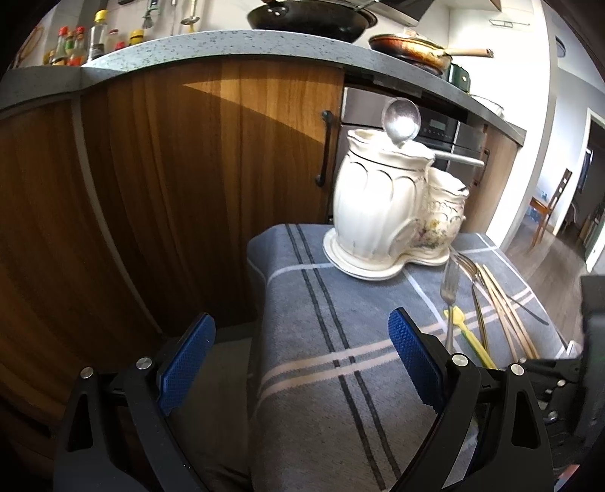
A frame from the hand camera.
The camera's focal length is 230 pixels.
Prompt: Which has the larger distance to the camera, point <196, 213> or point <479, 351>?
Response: point <196, 213>

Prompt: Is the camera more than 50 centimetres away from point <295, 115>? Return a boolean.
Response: false

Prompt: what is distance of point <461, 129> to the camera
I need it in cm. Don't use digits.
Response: forty-nine centimetres

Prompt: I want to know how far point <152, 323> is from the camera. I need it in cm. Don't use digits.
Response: fifty centimetres

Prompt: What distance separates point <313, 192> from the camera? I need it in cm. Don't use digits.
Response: forty-six centimetres

